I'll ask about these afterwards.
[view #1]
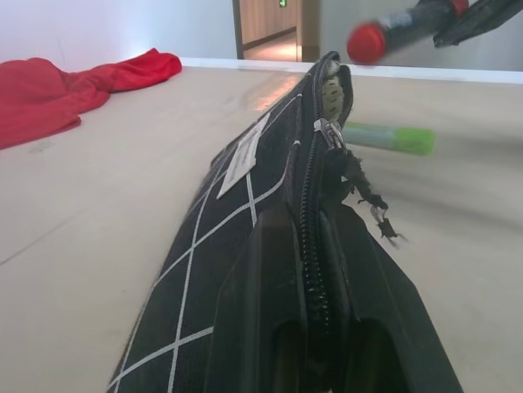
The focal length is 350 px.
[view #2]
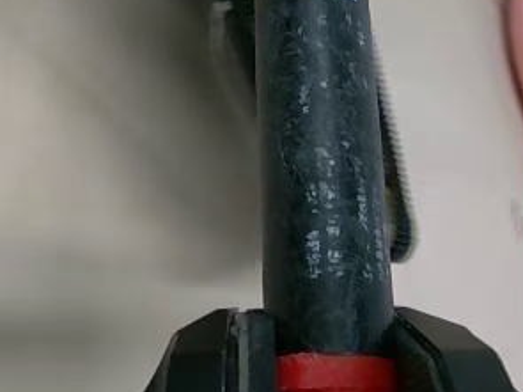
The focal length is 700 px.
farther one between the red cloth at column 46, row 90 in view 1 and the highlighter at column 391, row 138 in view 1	red cloth
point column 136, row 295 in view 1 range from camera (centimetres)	19.7
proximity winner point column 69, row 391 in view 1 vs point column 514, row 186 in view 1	point column 69, row 391 in view 1
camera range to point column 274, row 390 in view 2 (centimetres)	7.2
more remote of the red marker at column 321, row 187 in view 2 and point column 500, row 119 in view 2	point column 500, row 119 in view 2
